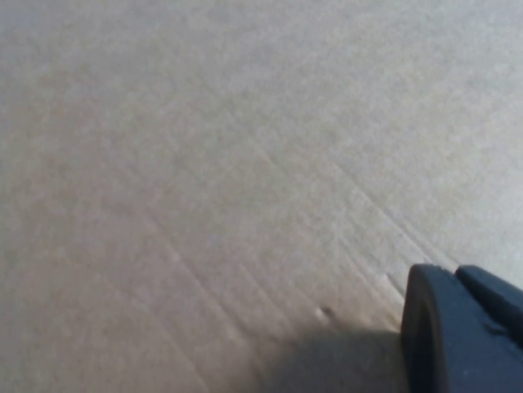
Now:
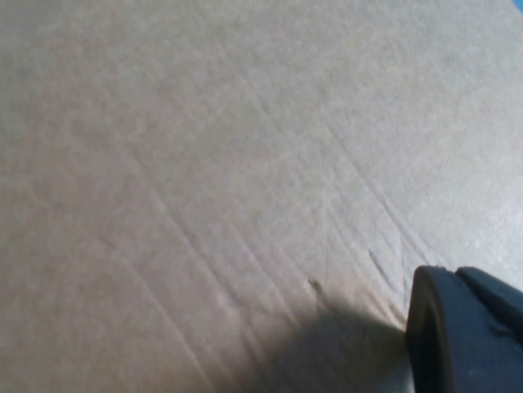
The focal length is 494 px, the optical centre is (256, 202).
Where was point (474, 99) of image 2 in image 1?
[505, 114]
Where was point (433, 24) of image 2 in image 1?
[450, 50]
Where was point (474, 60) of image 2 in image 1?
[500, 75]
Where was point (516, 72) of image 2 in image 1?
out of view
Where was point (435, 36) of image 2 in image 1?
[453, 62]
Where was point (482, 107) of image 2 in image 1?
[516, 121]
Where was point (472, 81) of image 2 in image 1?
[501, 97]
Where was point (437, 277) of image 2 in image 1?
on the gripper
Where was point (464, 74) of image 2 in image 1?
[491, 92]
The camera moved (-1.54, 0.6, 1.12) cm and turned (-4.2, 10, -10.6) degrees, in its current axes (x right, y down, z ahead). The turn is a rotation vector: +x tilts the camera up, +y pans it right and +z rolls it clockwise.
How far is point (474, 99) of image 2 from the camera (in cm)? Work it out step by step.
Match in image 1: (505, 114)
Lens distortion: small
Without the rotation = (505, 114) rotated by (4.2, -10, 10.6) degrees = (421, 121)
Parallax in x = 421 - 474 = -53 px
Pixels from centre = 421 - 256 = 165 px
Depth = (focal length * move right - pixels from centre * move ahead) / parallax = (494 * (-1.54) - 165 * 1.12) / (-53) = (-760.76 - 184.8) / (-53) = -945.56 / (-53) = 17.8 cm
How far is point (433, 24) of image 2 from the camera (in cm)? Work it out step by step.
Match in image 1: (450, 50)
Lens distortion: small
Without the rotation = (450, 50) rotated by (4.2, -10, 10.6) degrees = (386, 49)
Parallax in x = 386 - 433 = -47 px
Pixels from centre = 386 - 256 = 130 px
Depth = (focal length * move right - pixels from centre * move ahead) / parallax = (494 * (-1.54) - 130 * 1.12) / (-47) = (-760.76 - 145.6) / (-47) = -906.36 / (-47) = 19.3 cm
